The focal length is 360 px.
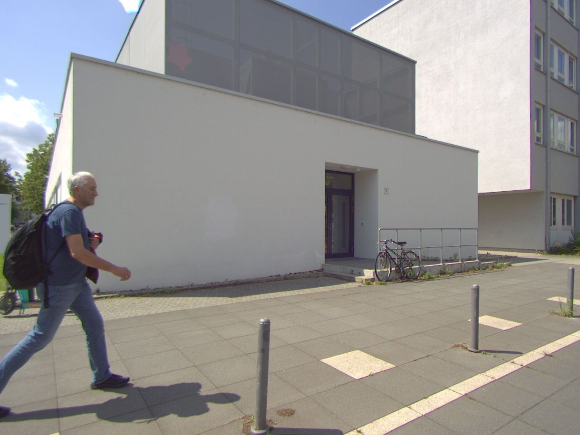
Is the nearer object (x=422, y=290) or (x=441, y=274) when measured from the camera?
(x=422, y=290)

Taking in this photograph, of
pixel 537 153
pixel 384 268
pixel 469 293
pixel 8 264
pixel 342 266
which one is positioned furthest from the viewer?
pixel 537 153

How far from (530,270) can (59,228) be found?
1210cm

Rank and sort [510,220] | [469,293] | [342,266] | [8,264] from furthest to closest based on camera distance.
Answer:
[510,220], [342,266], [469,293], [8,264]

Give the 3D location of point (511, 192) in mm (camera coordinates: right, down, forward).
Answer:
(12192, -1344, 19711)

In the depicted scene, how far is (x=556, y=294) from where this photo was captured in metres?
7.25

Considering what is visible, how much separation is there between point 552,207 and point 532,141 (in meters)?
4.46

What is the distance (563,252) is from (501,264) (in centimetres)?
833

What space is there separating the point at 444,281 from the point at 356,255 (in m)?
3.56

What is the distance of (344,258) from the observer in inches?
430

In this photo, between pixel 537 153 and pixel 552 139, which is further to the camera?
pixel 552 139

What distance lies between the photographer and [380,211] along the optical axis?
11.8 meters

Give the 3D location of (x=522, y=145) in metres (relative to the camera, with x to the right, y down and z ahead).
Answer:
(11.51, -3.41, 17.69)

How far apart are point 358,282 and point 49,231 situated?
21.3ft

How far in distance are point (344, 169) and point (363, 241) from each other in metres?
2.46

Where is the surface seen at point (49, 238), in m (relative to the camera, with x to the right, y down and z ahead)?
(-1.78, 0.15, 2.63)

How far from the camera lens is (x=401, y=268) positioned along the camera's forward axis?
897 cm

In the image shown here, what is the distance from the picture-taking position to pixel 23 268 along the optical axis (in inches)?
102

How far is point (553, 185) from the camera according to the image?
19453 millimetres

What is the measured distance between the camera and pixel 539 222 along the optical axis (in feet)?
60.9

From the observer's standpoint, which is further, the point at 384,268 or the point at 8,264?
the point at 384,268

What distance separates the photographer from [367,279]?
8412mm

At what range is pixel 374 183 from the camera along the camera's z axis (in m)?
11.7
